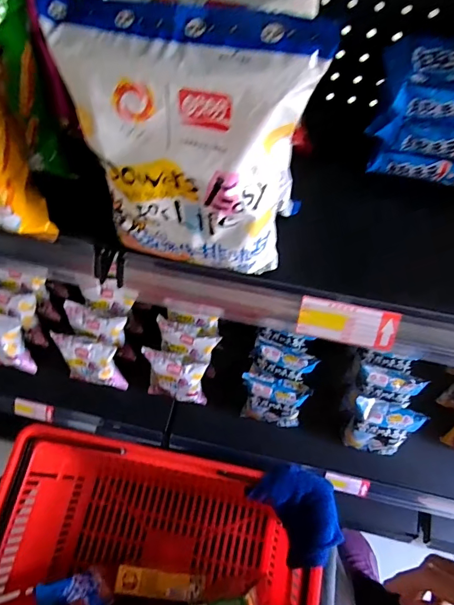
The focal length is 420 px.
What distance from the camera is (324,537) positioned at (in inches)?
22.70

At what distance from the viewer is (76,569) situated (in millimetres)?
772

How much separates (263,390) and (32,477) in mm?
426

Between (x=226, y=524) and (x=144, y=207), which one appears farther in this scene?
(x=226, y=524)

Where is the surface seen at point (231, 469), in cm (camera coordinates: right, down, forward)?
(0.7, 25.4, 63.1)

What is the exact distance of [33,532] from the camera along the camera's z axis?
2.195 feet

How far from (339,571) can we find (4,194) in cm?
118.6

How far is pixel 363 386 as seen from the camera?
2.745ft

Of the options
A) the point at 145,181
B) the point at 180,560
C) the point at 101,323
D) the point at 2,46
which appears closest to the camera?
the point at 145,181

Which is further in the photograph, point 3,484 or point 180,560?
point 180,560

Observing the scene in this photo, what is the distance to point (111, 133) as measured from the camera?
0.29 meters

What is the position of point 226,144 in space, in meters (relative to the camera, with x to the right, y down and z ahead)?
(-0.001, -0.100, 0.273)

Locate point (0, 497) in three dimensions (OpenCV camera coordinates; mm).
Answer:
(-335, 288, 611)

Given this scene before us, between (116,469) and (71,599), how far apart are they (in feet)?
0.83

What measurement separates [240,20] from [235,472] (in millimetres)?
563

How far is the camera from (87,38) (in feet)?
0.86

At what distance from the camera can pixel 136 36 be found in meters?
0.26

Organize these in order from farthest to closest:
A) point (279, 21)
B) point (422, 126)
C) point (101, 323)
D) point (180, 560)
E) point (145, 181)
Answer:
point (101, 323)
point (180, 560)
point (422, 126)
point (145, 181)
point (279, 21)

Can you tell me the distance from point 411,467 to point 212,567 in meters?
0.49

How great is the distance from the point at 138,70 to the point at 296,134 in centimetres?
24.5

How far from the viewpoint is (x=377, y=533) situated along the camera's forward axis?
112.9cm

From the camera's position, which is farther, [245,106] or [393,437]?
[393,437]

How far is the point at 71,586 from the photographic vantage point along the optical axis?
60.7 centimetres
